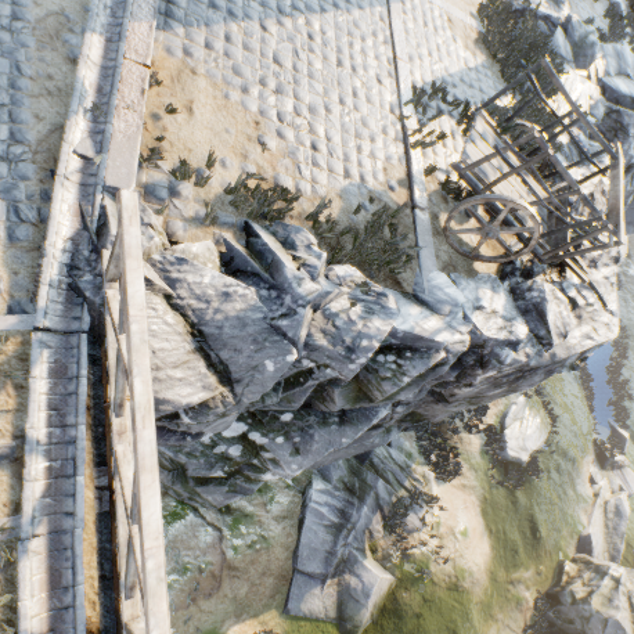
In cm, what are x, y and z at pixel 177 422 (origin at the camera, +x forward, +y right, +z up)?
(416, -135, -102)

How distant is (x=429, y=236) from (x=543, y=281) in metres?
1.82

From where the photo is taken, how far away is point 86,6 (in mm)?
5609

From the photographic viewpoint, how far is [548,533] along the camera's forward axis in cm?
1814

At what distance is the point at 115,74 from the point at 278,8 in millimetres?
3056

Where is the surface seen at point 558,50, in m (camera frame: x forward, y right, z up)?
(10.41, 5.37, 5.99)

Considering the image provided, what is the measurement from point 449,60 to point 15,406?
8856mm

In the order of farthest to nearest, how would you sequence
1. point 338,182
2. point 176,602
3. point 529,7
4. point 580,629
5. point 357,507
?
point 580,629
point 357,507
point 529,7
point 176,602
point 338,182

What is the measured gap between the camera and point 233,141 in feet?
17.0

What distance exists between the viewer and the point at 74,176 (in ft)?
13.2

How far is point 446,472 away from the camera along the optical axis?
14.8 m

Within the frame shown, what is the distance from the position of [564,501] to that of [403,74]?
61.6 ft

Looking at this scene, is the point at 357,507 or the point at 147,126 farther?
the point at 357,507

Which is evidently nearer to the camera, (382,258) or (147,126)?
(147,126)

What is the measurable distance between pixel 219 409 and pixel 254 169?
283 cm

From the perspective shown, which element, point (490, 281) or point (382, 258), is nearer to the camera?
point (382, 258)

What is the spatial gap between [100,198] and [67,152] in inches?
21.2

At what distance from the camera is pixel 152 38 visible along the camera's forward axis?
485cm

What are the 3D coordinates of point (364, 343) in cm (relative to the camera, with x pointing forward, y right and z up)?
(512, 52, -31)

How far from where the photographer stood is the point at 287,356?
4582mm

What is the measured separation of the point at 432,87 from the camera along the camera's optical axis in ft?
25.3

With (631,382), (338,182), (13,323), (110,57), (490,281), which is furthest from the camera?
(631,382)

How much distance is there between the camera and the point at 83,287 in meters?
3.59
